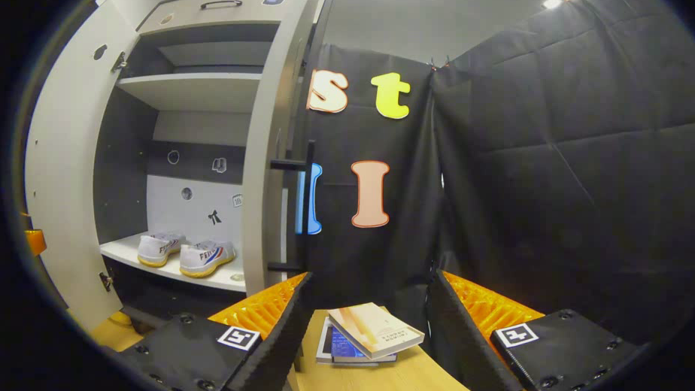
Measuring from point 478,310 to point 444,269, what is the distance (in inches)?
38.23

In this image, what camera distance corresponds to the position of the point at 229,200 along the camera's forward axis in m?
0.638

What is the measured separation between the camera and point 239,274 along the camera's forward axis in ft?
1.466

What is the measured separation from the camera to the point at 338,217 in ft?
2.967

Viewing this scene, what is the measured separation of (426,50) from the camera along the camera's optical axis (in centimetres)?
105.1

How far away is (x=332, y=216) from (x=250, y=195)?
0.743 meters

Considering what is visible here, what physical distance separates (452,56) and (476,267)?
120.6cm

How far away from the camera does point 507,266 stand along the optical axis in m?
0.613

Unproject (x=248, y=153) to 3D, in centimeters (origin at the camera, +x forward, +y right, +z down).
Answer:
(15.8, -7.1, -3.2)

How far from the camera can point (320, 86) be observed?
0.922 meters

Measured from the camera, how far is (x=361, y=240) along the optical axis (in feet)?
3.047

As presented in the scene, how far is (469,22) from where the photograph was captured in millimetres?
863

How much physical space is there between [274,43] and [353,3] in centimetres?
134.5

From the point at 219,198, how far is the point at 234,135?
0.207 metres

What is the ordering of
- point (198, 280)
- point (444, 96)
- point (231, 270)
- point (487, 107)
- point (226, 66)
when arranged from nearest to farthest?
point (198, 280) < point (231, 270) < point (226, 66) < point (487, 107) < point (444, 96)

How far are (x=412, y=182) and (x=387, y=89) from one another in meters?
0.498

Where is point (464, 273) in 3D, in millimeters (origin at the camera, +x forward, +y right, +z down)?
(840, 455, 366)

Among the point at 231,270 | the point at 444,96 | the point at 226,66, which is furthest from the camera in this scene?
the point at 444,96

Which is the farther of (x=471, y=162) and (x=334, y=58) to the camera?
(x=334, y=58)

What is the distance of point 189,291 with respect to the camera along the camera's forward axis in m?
0.577

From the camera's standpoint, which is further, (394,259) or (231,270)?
(394,259)

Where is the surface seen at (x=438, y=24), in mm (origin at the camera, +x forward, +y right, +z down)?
(972, 492, -1108)

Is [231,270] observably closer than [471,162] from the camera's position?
Yes
